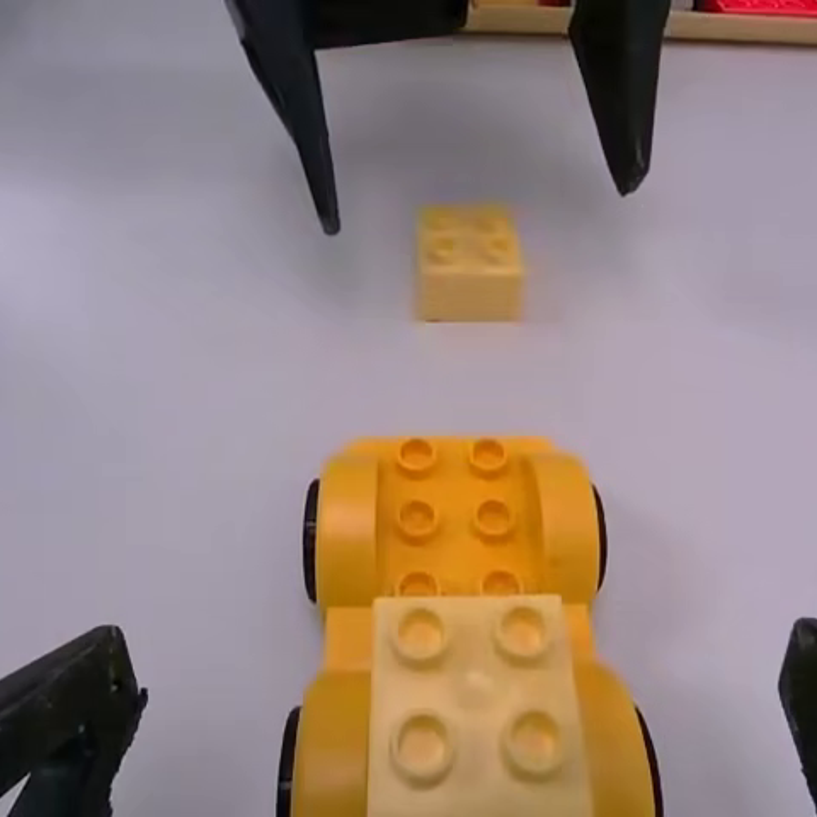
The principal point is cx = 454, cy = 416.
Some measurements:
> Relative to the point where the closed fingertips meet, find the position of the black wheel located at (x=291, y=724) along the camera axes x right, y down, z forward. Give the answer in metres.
(-0.028, 0.016, 0.015)
